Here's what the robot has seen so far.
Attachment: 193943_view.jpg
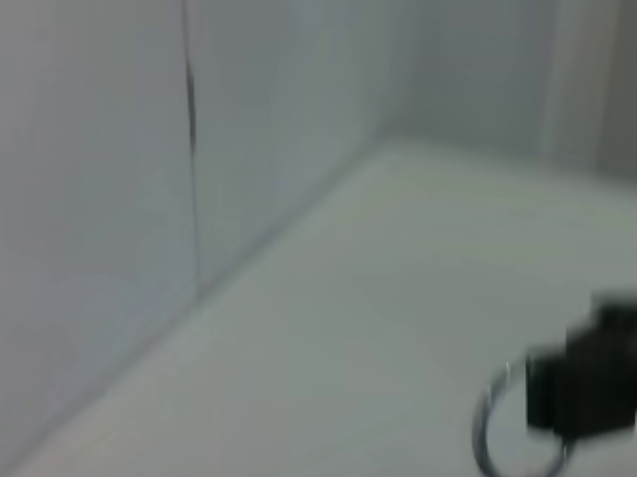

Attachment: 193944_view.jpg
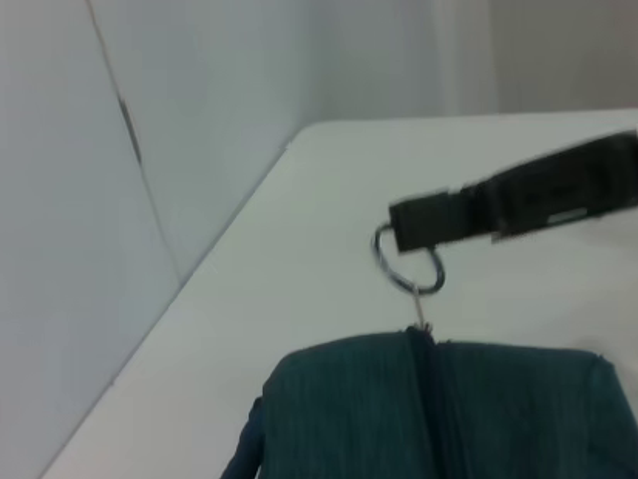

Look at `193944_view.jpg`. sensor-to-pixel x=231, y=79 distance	68.9 centimetres
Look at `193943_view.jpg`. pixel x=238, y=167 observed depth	64.7 centimetres
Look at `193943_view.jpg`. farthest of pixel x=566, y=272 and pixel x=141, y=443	Pixel x=566, y=272
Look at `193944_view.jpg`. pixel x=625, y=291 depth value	55.2 centimetres
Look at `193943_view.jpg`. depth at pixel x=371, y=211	74.2 centimetres
